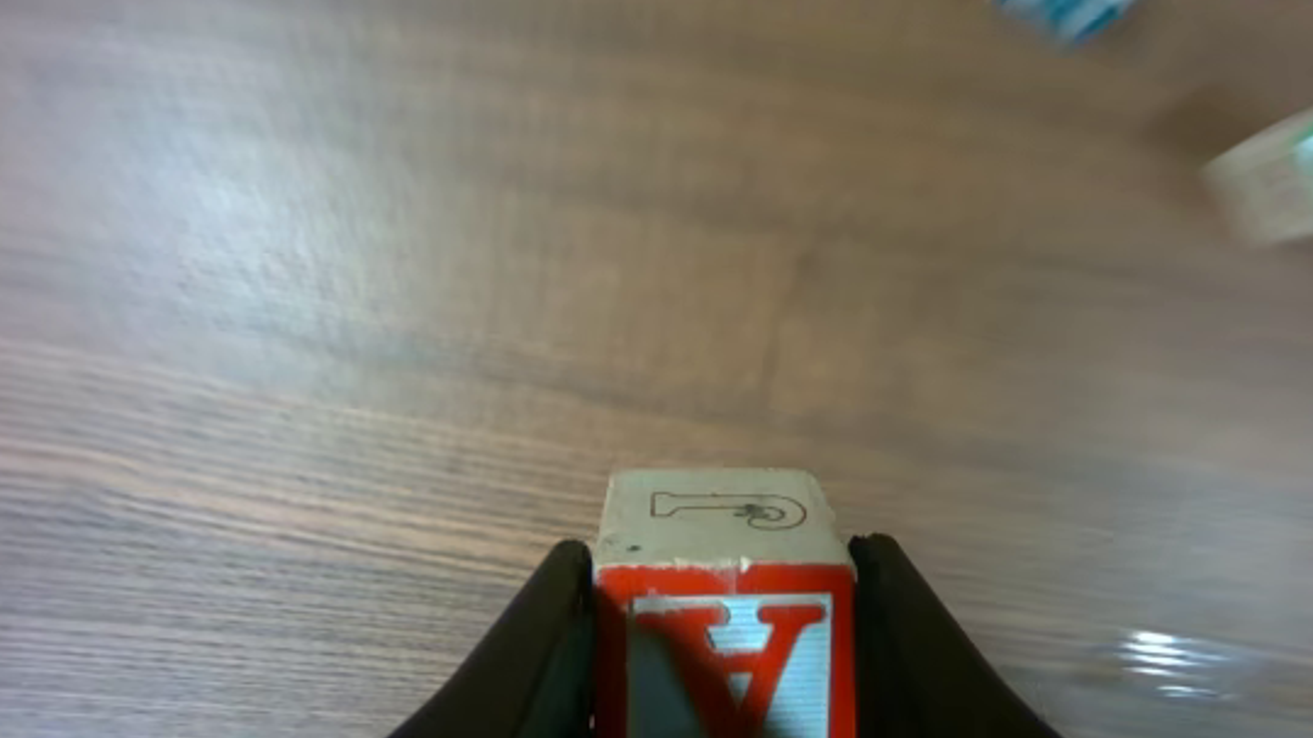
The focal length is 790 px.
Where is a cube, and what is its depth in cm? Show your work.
Position in the image: (719, 554)
Edge pixels: (598, 605), (851, 605)
Size in pixels = 851 - 598 = 253 px
Actual size: about 2.7 cm
Distance = focal length * actual size / size in pixels = 790 * 2.7 / 253 = 8.4 cm
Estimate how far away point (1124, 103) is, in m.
0.237
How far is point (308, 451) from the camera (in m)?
0.200
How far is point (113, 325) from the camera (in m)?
0.197
